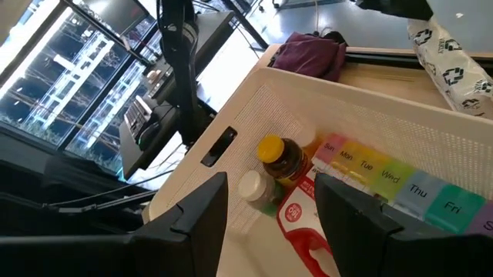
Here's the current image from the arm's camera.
* **fingertip distance (the white basket at 437,138):** 189 mm
* **tip-to-red first-aid pouch at 298,221 offset:** right 58 mm, then down 186 mm, then forward 204 mm
* **gripper tip distance to the rainbow pill organizer at 417,192:** 231 mm
